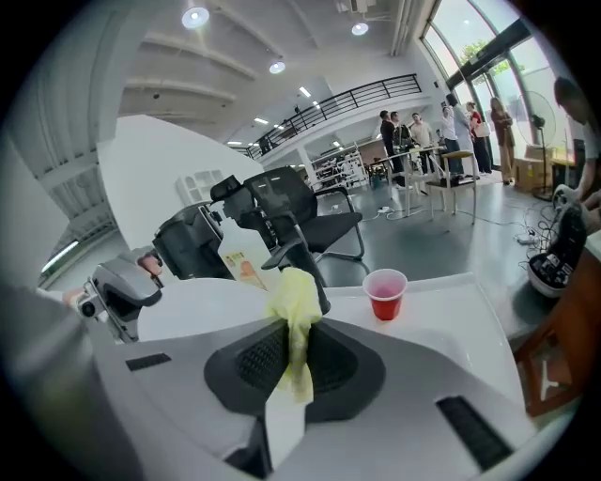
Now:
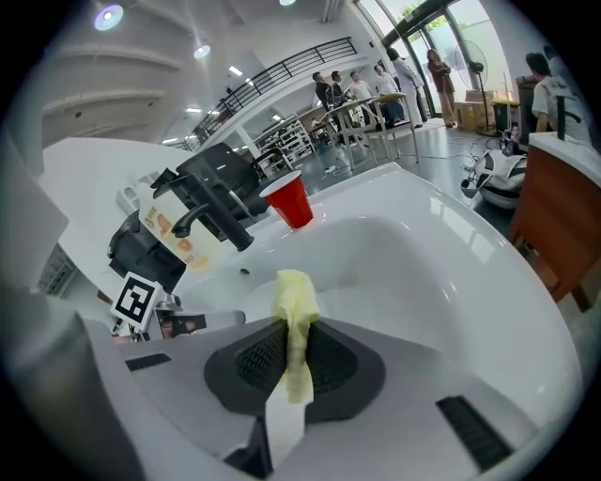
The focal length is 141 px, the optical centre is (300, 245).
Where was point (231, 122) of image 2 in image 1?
[294, 140]
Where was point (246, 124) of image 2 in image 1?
[308, 145]
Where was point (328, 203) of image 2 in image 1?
[411, 300]
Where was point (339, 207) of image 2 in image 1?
[422, 312]
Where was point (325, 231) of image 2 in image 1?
[407, 333]
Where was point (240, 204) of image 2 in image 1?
[302, 238]
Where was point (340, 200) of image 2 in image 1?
[423, 303]
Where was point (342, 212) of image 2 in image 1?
[424, 320]
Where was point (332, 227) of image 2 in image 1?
[414, 332]
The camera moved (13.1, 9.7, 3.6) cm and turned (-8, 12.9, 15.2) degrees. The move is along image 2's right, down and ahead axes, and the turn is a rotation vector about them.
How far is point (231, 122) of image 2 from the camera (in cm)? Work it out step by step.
Same point in image 1: (294, 140)
Lens distortion: too large to triangulate
Depth by eye ≈ 364.3 cm
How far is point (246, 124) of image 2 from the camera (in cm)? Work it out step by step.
Same point in image 1: (308, 145)
Lens distortion: too large to triangulate
Depth by eye ≈ 400.2 cm
